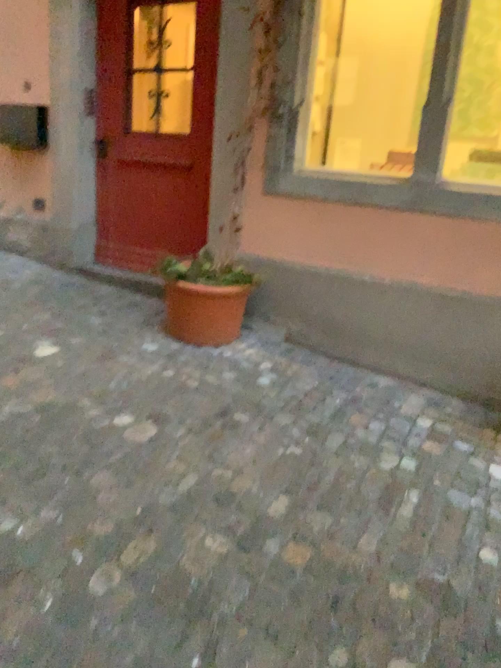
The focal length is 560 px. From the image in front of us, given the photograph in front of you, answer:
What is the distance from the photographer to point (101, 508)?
1.76 metres

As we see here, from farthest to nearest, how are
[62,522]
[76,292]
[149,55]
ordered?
[149,55], [76,292], [62,522]

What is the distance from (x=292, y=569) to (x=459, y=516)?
0.72 metres

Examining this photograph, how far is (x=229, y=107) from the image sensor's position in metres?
3.24

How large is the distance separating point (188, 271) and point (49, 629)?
2193mm

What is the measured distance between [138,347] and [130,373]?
1.12 feet

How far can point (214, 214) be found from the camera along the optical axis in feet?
11.1

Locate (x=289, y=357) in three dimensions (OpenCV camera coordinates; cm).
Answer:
(23, 18, 317)

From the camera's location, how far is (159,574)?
154 cm

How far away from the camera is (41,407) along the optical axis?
228cm

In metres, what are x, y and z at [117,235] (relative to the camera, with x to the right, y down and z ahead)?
(-0.97, -0.67, 4.09)

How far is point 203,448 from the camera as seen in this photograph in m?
2.16

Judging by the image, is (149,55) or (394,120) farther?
(149,55)

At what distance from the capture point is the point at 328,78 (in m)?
3.76

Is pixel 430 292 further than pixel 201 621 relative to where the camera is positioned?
Yes

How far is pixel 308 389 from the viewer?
280 cm

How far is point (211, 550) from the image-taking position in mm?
1655

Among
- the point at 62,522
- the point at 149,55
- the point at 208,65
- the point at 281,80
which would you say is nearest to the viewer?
the point at 62,522

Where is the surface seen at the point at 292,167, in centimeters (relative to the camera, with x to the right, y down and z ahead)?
(24, -91, 318)

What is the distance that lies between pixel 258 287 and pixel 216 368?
0.68 metres

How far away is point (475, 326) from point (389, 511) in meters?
1.24

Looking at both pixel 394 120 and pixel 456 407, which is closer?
pixel 456 407

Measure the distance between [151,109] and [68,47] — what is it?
114 centimetres
